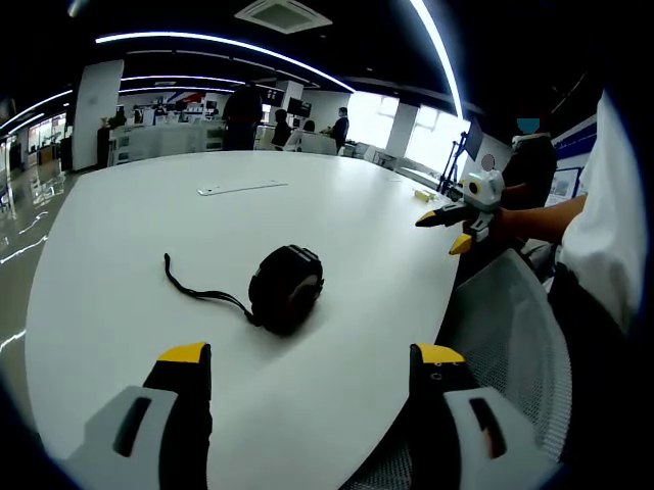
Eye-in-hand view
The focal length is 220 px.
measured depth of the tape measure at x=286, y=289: 8.0 inches.
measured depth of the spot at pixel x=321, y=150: 71.1 inches.
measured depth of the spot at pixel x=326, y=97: 227.7 inches.
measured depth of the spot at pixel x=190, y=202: 17.2 inches.
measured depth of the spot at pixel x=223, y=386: 6.2 inches.
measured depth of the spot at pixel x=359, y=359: 8.7 inches.
